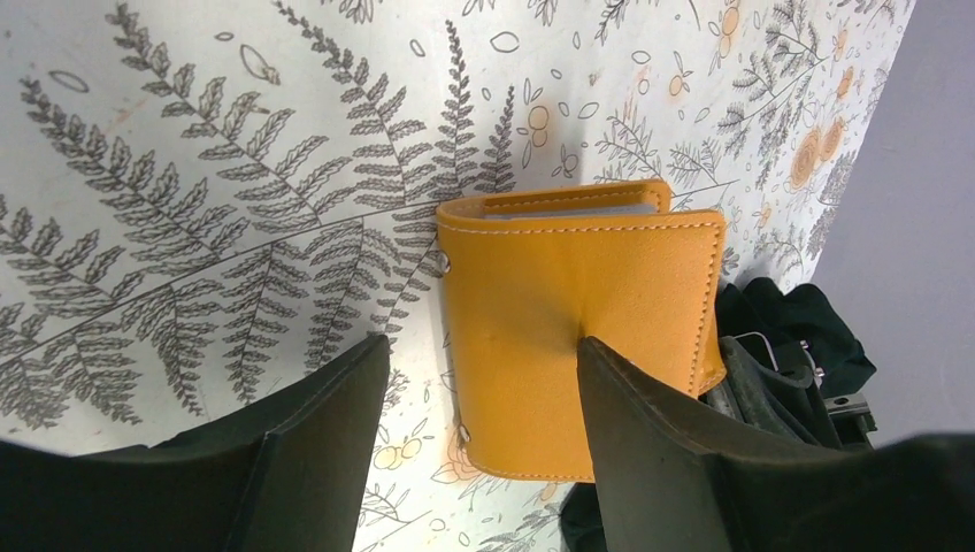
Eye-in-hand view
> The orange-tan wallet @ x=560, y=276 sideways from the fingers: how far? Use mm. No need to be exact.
right: 22
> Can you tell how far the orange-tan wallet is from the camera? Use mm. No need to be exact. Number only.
140
